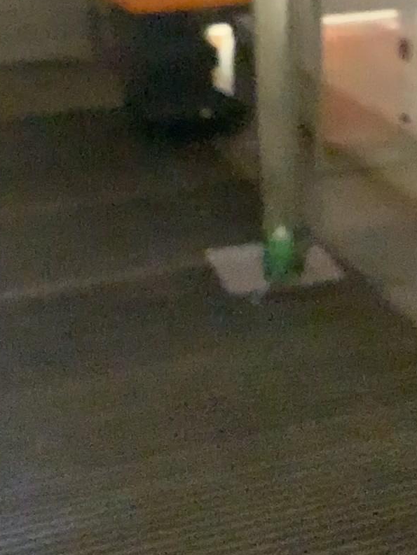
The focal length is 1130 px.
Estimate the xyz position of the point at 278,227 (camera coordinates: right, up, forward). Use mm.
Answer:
(254, 179, 4103)

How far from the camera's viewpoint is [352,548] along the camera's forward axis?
8.16ft

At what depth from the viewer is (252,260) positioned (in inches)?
147

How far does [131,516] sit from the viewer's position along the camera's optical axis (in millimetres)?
2612

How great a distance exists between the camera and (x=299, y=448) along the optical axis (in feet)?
9.37

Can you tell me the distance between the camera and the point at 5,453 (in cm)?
285

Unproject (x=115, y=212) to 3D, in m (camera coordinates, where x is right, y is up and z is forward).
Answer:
(-0.36, 0.26, 4.45)

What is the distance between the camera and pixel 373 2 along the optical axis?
14.3 ft

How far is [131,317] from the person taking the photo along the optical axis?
357 cm

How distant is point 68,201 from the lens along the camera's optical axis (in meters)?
4.58

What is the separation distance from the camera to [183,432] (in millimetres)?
2941

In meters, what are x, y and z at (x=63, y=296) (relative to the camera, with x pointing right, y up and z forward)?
(-0.47, -0.06, 3.72)
